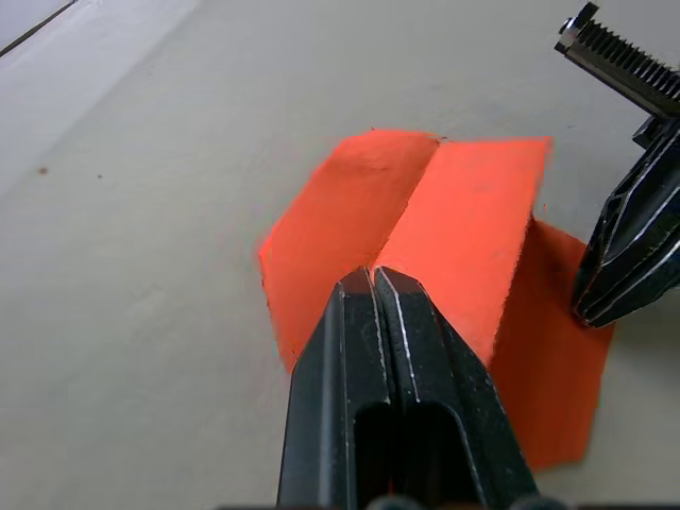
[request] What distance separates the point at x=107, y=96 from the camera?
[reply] around 18.7 cm
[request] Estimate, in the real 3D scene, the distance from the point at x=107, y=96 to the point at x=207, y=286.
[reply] around 11.3 cm
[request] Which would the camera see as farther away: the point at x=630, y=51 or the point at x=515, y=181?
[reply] the point at x=630, y=51
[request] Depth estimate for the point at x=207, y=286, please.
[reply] around 13.8 cm
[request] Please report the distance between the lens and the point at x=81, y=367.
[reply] around 12.2 cm
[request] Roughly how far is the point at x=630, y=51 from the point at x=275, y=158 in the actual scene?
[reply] around 13.9 cm
